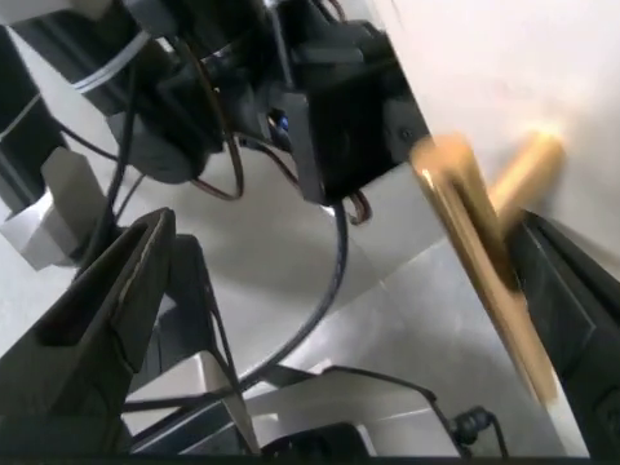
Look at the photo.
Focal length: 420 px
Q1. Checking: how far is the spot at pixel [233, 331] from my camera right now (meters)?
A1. 0.925 m.

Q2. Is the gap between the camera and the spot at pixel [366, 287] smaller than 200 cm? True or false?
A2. True.

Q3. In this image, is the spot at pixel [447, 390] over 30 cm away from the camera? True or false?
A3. True.

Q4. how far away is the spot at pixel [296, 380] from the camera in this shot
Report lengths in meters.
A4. 0.760 m from the camera.

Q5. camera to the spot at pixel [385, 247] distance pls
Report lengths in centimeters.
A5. About 88.0 cm.

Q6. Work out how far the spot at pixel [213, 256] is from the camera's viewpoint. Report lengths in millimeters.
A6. About 776 mm.

